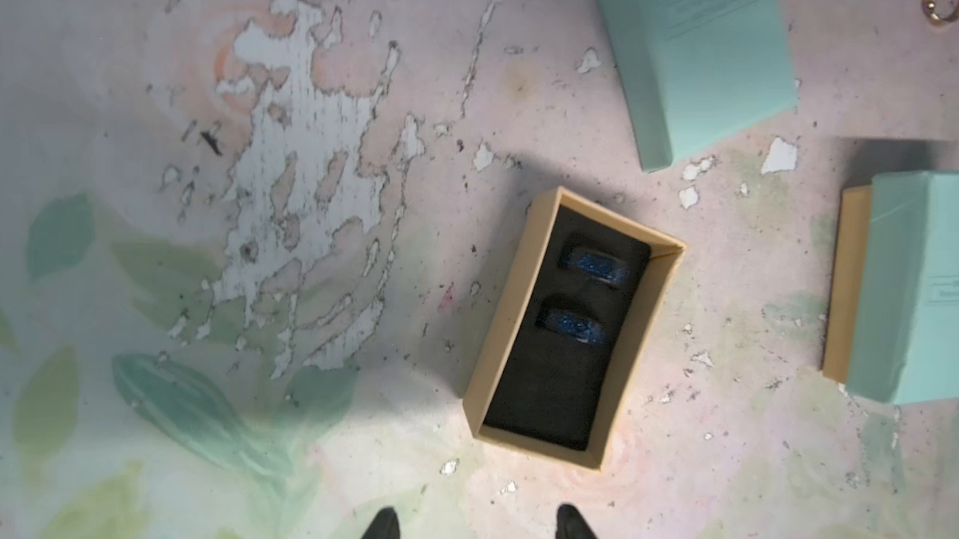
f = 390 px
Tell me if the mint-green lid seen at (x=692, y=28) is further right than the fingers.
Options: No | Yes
Yes
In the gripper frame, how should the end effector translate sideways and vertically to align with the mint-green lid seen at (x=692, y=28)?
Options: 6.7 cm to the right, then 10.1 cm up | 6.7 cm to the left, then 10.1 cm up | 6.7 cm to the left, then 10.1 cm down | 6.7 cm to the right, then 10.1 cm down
6.7 cm to the right, then 10.1 cm up
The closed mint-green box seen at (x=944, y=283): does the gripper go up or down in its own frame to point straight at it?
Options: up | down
up
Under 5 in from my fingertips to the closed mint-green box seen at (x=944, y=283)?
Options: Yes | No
No
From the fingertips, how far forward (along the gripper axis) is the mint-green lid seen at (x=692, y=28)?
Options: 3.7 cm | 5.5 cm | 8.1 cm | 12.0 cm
8.1 cm
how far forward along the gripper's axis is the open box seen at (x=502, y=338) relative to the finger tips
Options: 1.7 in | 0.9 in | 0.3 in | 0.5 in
1.7 in
